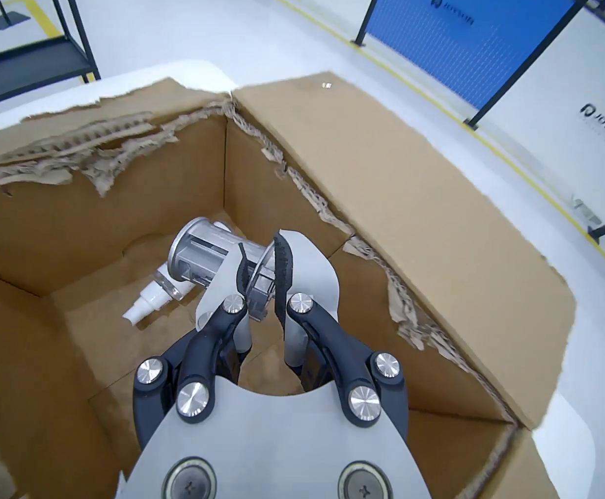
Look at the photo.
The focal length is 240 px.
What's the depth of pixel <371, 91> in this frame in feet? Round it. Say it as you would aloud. seven feet
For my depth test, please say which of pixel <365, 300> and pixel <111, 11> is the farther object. pixel <111, 11>
